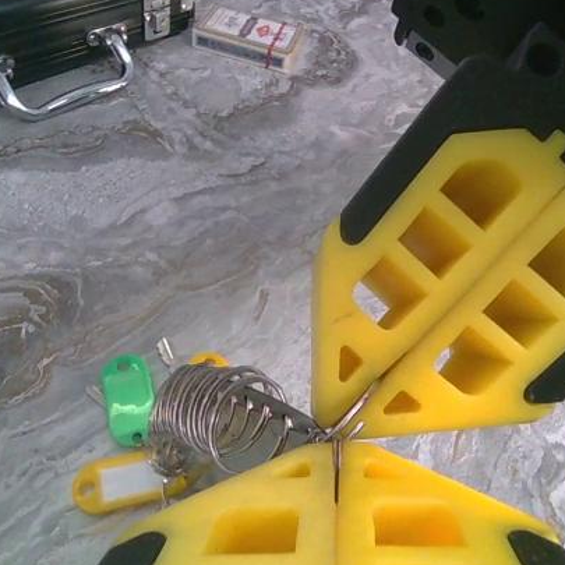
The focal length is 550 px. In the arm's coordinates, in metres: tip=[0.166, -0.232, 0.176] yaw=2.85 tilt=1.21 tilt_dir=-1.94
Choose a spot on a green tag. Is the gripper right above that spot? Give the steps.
Green tag: at (126, 399)
Where the gripper would land: below the image
Error right in the image ~ -0.067 m
Error up in the image ~ 0.090 m
Image right, in the arm's axes = (cos(yaw), sin(yaw)) = (cos(2.85), sin(2.85)) = (-0.958, 0.287)
Image up, in the arm's axes = (-sin(yaw), cos(yaw)) = (-0.287, -0.958)
Move = error right * image right + error up * image up = -0.067 * (-0.958, 0.287) + 0.090 * (-0.287, -0.958) = (0.038, -0.105) m
Target = tip + move = (0.166, -0.232) + (0.038, -0.105) = (0.204, -0.337) m
Distance to move = sqrt(0.038**2 + (-0.105)**2) = 0.112 m
Lined up (within 0.02 m)? 0.112 >= 0.02, so no
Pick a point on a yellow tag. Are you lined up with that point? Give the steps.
Yellow tag: at (120, 483)
Where the gripper would land: below the image
Error right in the image ~ -0.062 m
Error up in the image ~ 0.056 m
Image right, in the arm's axes = (cos(yaw), sin(yaw)) = (cos(2.85), sin(2.85)) = (-0.958, 0.287)
Image up, in the arm's axes = (-sin(yaw), cos(yaw)) = (-0.287, -0.958)
Move = error right * image right + error up * image up = -0.062 * (-0.958, 0.287) + 0.056 * (-0.287, -0.958) = (0.043, -0.071) m
Target = tip + move = (0.166, -0.232) + (0.043, -0.071) = (0.209, -0.303) m
Distance to move = sqrt(0.043**2 + (-0.071)**2) = 0.083 m
Lined up (within 0.02 m)? 0.083 >= 0.02, so no
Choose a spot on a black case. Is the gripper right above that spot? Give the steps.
Black case: at (13, 6)
Where the gripper would land: below the image
Error right in the image ~ -0.197 m
Error up in the image ~ 0.333 m
Image right, in the arm's axes = (cos(yaw), sin(yaw)) = (cos(2.85), sin(2.85)) = (-0.958, 0.287)
Image up, in the arm's axes = (-sin(yaw), cos(yaw)) = (-0.287, -0.958)
Move = error right * image right + error up * image up = -0.197 * (-0.958, 0.287) + 0.333 * (-0.287, -0.958) = (0.093, -0.376) m
Target = tip + move = (0.166, -0.232) + (0.093, -0.376) = (0.259, -0.608) m
Distance to move = sqrt(0.093**2 + (-0.376)**2) = 0.387 m
Lined up (within 0.02 m)? 0.387 >= 0.02, so no
